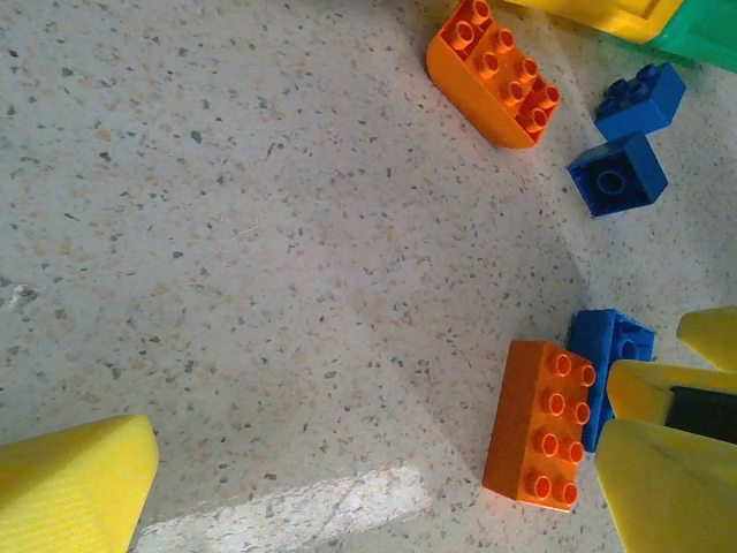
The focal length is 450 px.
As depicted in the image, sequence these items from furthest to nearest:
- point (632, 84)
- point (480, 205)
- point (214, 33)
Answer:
point (632, 84) → point (480, 205) → point (214, 33)

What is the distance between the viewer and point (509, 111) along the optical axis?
0.189 meters

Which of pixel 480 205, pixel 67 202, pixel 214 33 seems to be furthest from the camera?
pixel 480 205

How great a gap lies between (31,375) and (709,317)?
0.898 feet

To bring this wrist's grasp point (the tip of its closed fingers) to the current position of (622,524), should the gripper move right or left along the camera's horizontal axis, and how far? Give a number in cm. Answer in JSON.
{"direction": "right", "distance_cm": 4.7}

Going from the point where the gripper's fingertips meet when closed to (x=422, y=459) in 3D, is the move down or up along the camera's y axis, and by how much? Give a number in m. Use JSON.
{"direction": "down", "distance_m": 0.037}

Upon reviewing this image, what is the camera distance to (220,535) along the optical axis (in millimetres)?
138

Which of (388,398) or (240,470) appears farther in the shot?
(388,398)

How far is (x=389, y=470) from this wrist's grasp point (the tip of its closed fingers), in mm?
84

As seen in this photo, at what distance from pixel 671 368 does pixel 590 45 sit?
0.619ft

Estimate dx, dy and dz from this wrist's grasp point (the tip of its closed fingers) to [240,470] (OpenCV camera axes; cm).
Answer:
(-4.2, 2.8, 4.9)

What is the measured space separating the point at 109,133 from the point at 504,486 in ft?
0.618

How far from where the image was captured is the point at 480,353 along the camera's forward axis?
19.3cm

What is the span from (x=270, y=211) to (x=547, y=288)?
0.138 metres

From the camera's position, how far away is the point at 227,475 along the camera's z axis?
14.1cm

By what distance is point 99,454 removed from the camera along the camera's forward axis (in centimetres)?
7.7

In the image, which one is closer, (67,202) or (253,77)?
(67,202)

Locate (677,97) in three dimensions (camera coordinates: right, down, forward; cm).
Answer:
(16.0, -9.2, 23.0)

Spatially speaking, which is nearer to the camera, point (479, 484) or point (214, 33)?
point (214, 33)

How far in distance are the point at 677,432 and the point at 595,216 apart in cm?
17.7

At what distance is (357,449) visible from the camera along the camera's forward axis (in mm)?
162

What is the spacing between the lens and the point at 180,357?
13.8 centimetres

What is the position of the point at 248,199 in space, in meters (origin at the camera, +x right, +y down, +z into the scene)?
(-0.041, -0.026, 0.153)

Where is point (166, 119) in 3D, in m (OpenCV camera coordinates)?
(-0.065, -0.050, 0.143)

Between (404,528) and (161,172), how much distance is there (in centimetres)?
15.2

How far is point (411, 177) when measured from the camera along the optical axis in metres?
0.185

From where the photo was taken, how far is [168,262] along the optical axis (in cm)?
13.9
